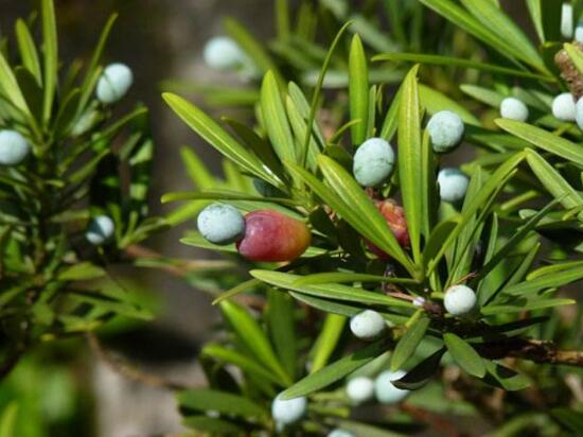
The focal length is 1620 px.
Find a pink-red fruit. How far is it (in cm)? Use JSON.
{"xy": [274, 237], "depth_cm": 30.3}
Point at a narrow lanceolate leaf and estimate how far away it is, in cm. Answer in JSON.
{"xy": [411, 159], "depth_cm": 30.1}
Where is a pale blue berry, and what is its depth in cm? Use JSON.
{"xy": [373, 162], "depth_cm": 30.2}
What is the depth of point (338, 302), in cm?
31.7
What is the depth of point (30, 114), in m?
0.375
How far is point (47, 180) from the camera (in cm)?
38.4
